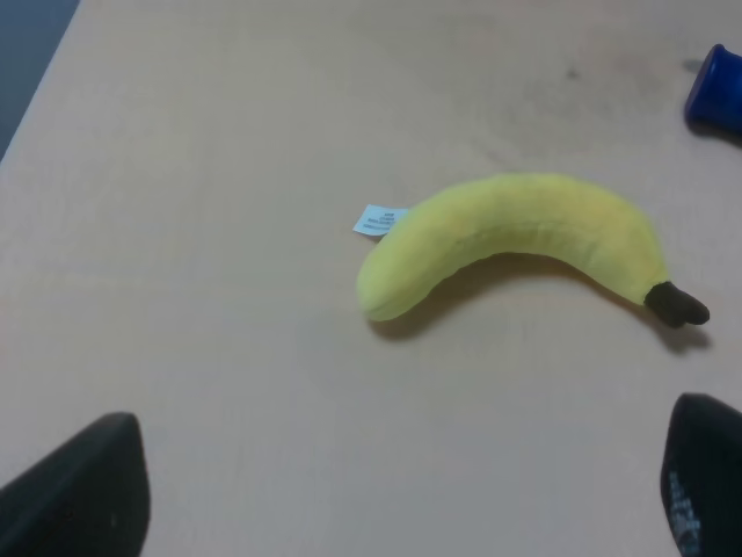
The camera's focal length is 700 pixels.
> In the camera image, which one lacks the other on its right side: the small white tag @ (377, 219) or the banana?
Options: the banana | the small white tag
the banana
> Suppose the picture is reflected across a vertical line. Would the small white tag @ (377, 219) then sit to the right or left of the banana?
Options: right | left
right
